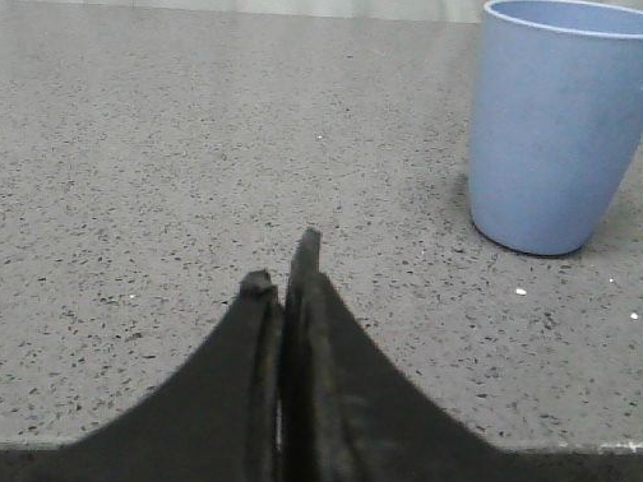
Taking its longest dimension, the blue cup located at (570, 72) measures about 119 mm.
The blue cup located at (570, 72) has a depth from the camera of 241 mm.
